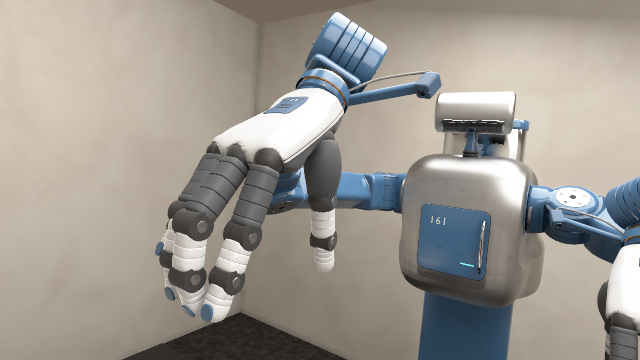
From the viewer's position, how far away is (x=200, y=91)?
8.252 feet

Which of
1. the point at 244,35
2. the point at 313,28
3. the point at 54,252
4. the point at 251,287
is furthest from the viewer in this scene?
the point at 251,287

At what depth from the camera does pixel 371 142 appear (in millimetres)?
2348

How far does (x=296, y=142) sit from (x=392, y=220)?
2.04 metres

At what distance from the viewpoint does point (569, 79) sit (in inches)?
68.46

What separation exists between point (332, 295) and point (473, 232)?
1.77 m

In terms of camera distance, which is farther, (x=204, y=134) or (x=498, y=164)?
(x=204, y=134)

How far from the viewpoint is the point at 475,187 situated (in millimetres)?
918

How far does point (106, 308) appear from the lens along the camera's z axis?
2124 millimetres

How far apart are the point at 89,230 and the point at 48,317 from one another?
0.48 m

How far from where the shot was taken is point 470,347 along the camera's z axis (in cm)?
114.6

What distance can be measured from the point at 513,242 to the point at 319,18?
2.22 meters

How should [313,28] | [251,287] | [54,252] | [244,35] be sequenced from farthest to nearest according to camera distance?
[251,287] > [244,35] > [313,28] > [54,252]

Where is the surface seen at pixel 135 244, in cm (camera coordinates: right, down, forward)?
(-117.1, 40.9, 223.3)

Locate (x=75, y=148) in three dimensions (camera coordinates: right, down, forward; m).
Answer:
(-1.326, -0.171, 1.907)

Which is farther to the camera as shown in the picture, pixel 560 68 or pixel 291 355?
pixel 291 355

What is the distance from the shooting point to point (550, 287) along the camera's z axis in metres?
1.78

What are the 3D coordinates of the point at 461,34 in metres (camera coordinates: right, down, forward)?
(0.815, -0.838, 2.026)

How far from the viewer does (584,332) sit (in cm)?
170.5

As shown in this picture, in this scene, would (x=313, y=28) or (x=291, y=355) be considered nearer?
(x=291, y=355)

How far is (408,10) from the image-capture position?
220.4 cm

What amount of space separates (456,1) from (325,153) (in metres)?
2.13

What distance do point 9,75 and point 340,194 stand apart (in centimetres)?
176.4
